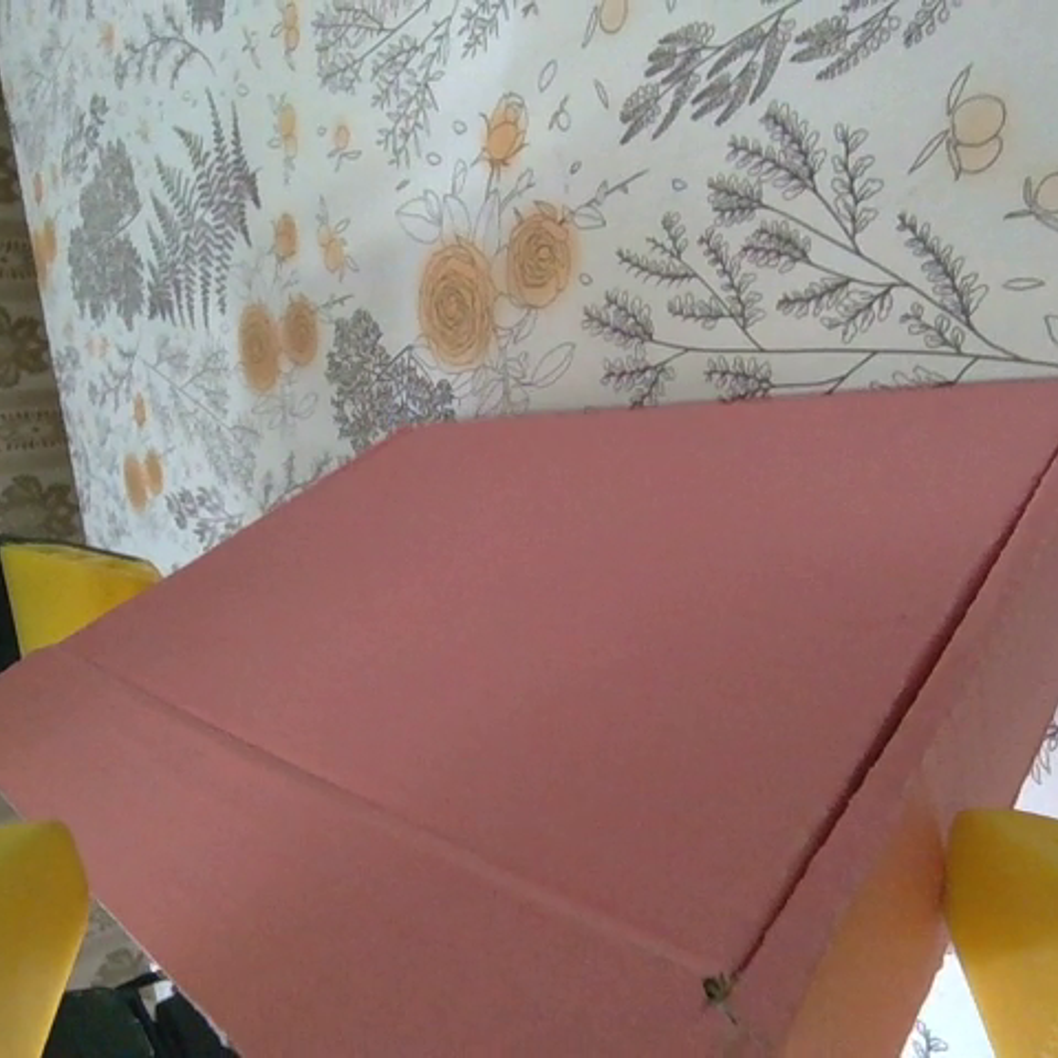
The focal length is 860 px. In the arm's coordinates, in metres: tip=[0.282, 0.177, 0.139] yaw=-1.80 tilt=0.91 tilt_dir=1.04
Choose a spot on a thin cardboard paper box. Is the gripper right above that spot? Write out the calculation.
Thin cardboard paper box: at (565, 717)
Spot straight below the gripper: (511, 856)
Offset right in the picture: about -0.008 m, ignoring height (the point only appears right of the landing spot because of the viewpoint)
Offset up in the picture: about 0.008 m
Picture right, in the arm's axes = (cos(yaw), sin(yaw)) = (cos(-1.80), sin(-1.80)) = (-0.227, -0.974)
Picture up, in the arm's axes = (-sin(yaw), cos(yaw)) = (0.974, -0.227)
Move = offset right * picture right + offset up * picture up = -0.008 * (-0.227, -0.974) + 0.008 * (0.974, -0.227) = (0.010, 0.006) m
Goal = tip + move = (0.282, 0.177) + (0.010, 0.006) = (0.292, 0.183) m
Length of the move = sqrt(0.010^2 + 0.006^2) = 0.012 m
Lined up (within 0.02 m)? 0.012 < 0.02, so yes
